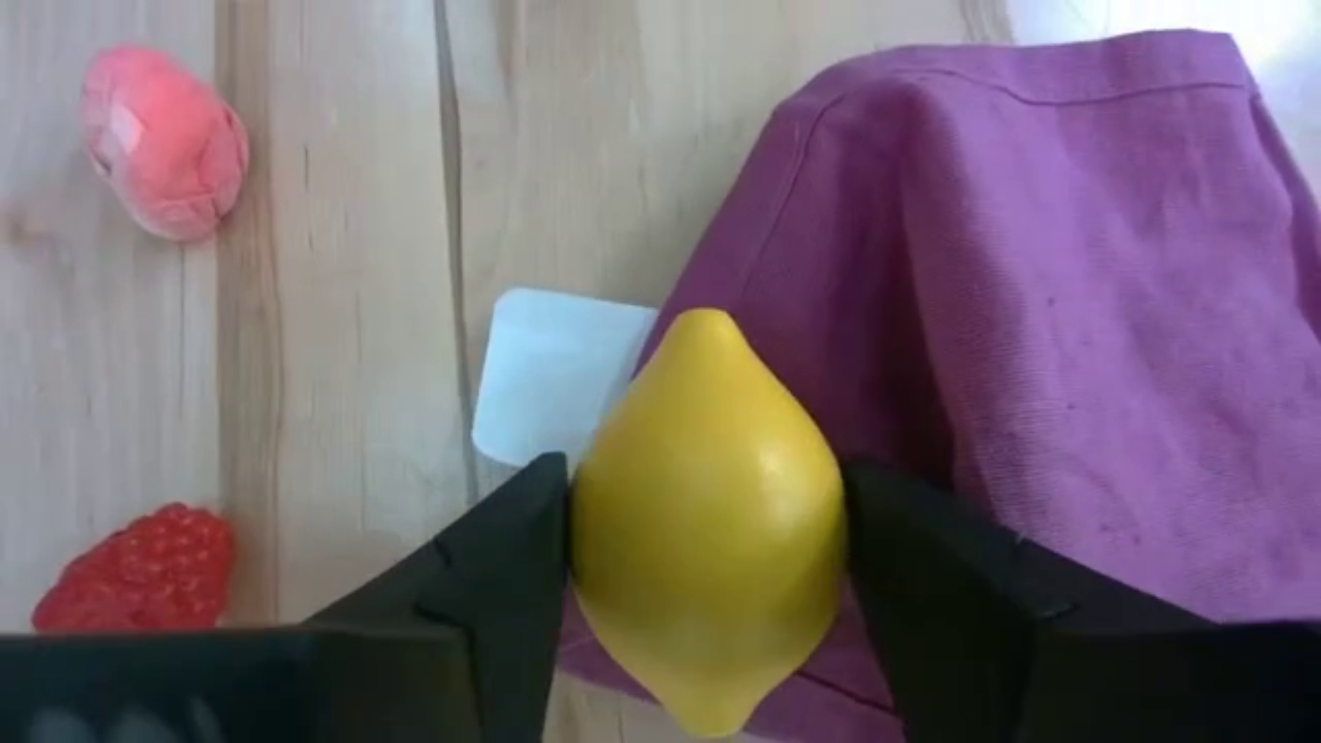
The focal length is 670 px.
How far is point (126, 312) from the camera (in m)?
0.123
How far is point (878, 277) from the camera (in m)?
0.115
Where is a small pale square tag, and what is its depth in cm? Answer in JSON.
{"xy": [552, 376], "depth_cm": 12.7}
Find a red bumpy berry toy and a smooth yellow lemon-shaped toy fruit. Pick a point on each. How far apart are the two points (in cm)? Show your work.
Red bumpy berry toy: at (141, 574), depth ≈ 10.2 cm
Smooth yellow lemon-shaped toy fruit: at (709, 514), depth ≈ 8.7 cm
Gap in the image plane ≈ 8.7 cm
Depth gap = 10.2 − 8.7 = 1.5 cm
Distance = √(gap in the image plane² + depth gap²) = √(8.7² + 1.5²) = 8.8 cm
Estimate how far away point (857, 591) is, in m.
0.097
